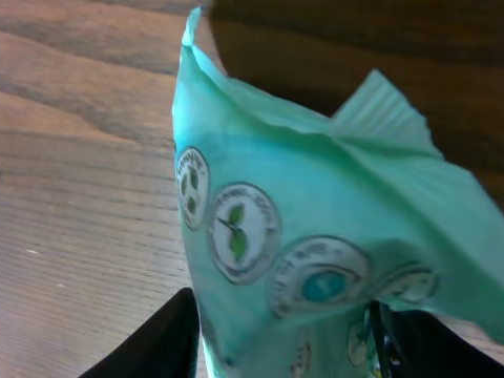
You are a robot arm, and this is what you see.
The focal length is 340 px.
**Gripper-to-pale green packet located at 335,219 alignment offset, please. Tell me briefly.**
1.2 centimeters right and 3.8 centimeters up in the tool frame.

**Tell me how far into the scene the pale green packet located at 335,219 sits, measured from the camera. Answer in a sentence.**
It's about 6.6 centimeters away.

